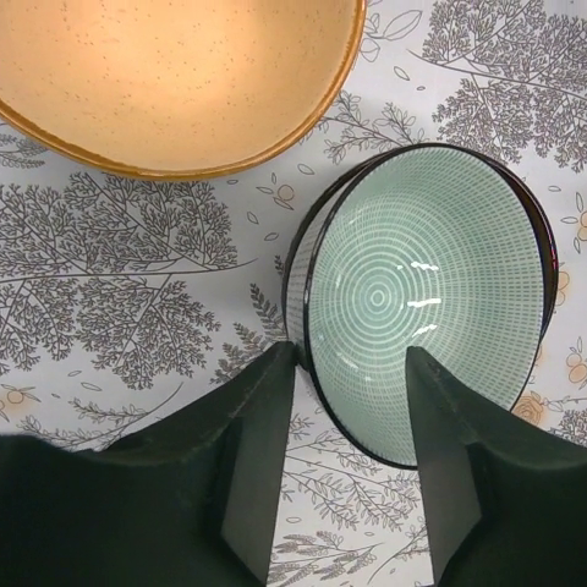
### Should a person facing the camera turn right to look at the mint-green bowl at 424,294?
no

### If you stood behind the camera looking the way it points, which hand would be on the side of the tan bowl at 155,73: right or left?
left

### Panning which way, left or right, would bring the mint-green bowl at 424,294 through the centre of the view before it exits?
right

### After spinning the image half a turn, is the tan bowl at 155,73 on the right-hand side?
yes

